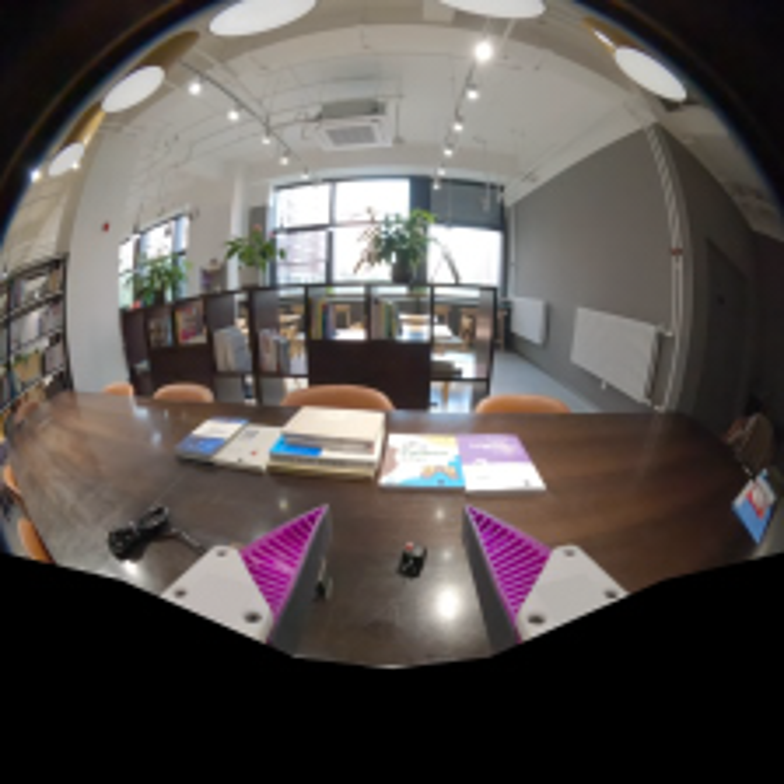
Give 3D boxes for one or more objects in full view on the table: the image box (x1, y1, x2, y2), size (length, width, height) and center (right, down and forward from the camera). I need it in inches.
1. small black object: [399, 542, 427, 578]; [1.5, 1.3, 1.5]; [1.2, 11.1, 17.9] in

